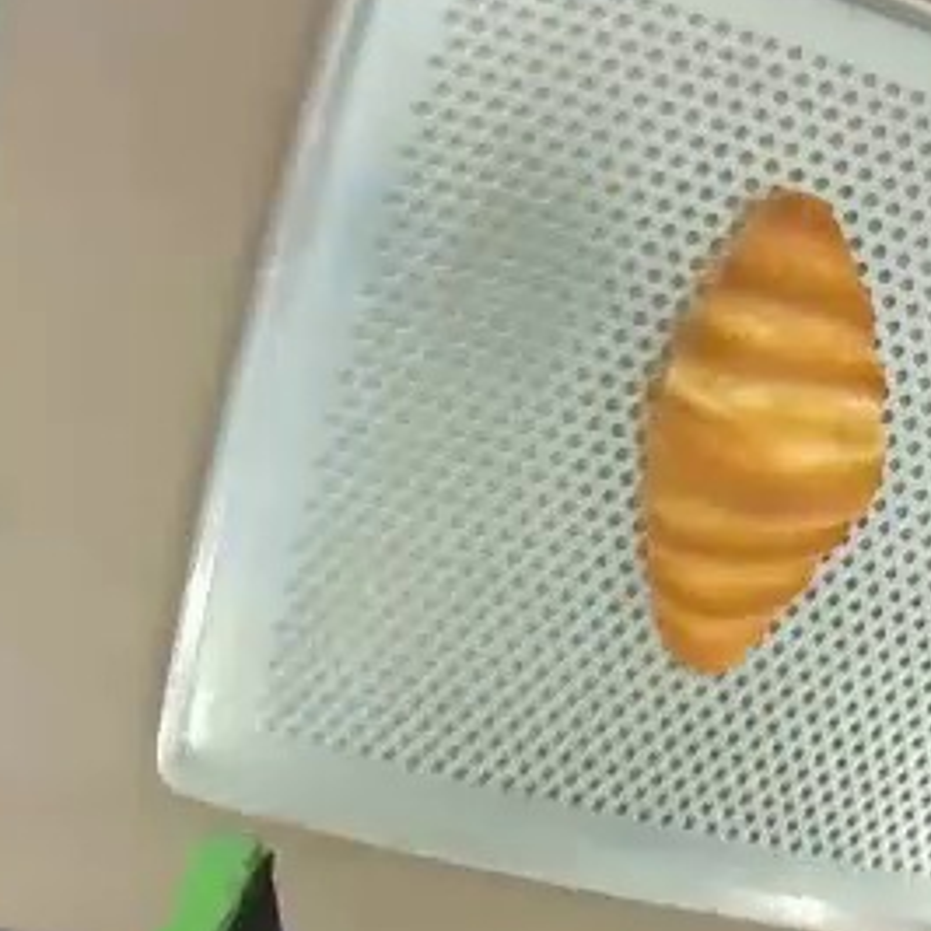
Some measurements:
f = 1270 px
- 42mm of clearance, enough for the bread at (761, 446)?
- Nope
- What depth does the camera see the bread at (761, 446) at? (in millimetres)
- Roughly 346mm from the viewpoint.
